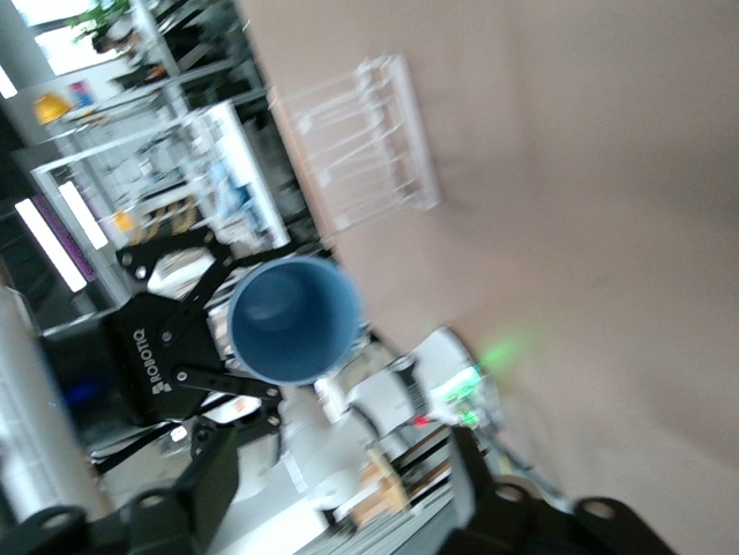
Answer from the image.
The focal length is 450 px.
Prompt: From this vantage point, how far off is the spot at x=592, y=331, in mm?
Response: 550 mm

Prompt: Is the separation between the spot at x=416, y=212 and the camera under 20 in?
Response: No

